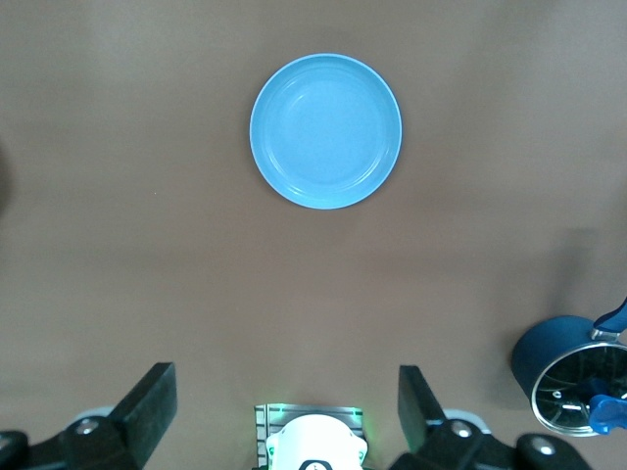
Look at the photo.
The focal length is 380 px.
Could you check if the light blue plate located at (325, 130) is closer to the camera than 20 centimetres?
no
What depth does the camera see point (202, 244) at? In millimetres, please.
578
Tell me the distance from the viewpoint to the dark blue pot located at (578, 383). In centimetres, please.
55.7
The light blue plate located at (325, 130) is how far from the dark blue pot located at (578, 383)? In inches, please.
20.6
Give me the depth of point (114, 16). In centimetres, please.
47.6
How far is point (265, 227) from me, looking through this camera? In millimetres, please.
567
